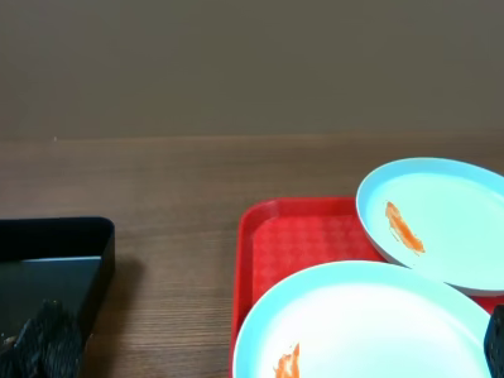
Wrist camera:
left or right of the gripper, the sauce at (398, 225)?
Options: left | right
Answer: right
How far apart sideways are the gripper tips and the tray at (302, 233), and in what direction?
Options: 2.0 centimetres to the left | 2.0 centimetres to the right
Answer: 2.0 centimetres to the right
What forward advance puts the fingertips level with the tray at (302, 233)?
Options: 46.2 centimetres | 27.2 centimetres | 78.3 centimetres
Answer: 27.2 centimetres
Does the TCP fall short of the sauce at (398, 225) after 40 centimetres along its heading?
Options: No | Yes
Answer: No
